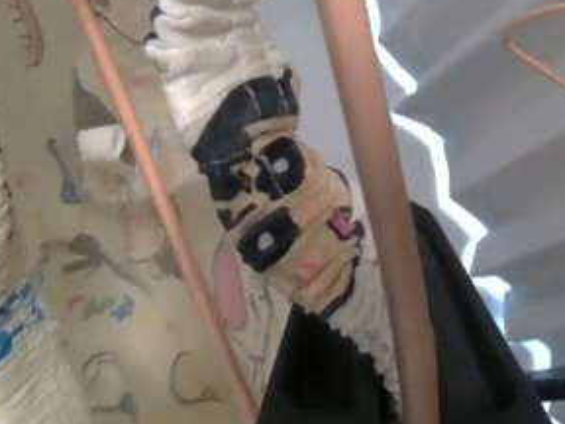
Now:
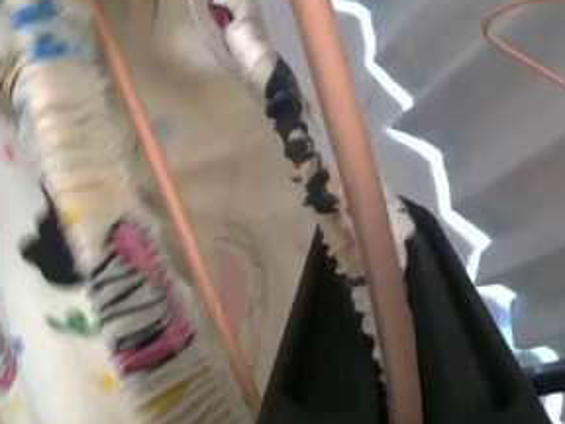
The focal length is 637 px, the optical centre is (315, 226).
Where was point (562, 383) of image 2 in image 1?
[558, 391]
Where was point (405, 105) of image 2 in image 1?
[408, 88]
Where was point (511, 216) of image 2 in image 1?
[508, 208]
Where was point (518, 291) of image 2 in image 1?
[513, 283]
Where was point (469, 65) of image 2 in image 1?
[475, 52]
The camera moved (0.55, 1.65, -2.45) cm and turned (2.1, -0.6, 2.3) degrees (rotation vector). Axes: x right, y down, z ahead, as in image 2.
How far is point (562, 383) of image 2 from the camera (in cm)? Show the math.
Same point in image 1: (558, 391)
Lens distortion: small
With the camera's turn undone = (558, 391) rotated by (-2.1, 0.6, -2.3) degrees = (575, 407)
Disparity in y = 407 - 383 = 24 px
Pixels from centre = 407 - 226 = 181 px
Depth = (focal length * move down - pixels from centre * move ahead) / disparity = (637 * 1.65 - 181 * (-2.45)) / 24 = (1051.05 - (-443.45)) / 24 = 1494.5 / 24 = 62.3 cm
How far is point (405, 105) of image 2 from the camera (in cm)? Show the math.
Same point in image 1: (408, 88)
Lens distortion: small
With the camera's turn undone = (408, 88) rotated by (-2.1, 0.6, -2.3) degrees = (409, 108)
Disparity in x = 409 - 405 = 4 px, too small to triangulate
Estimated depth ≈ 159.0 cm
